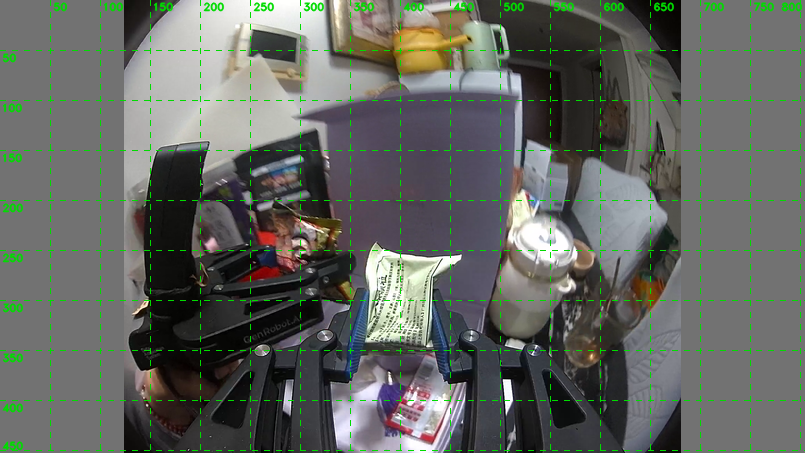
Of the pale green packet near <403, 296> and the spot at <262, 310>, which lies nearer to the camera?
The spot at <262, 310>
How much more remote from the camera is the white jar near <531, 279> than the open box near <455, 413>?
41 mm
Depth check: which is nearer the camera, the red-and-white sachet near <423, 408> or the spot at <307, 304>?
The spot at <307, 304>
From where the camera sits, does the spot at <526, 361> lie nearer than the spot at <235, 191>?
Yes
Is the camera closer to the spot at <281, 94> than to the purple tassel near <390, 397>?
No
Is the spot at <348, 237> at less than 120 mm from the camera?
No
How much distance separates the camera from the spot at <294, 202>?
283 mm
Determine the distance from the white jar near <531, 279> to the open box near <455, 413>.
161 mm
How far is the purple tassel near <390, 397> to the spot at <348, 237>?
215 mm
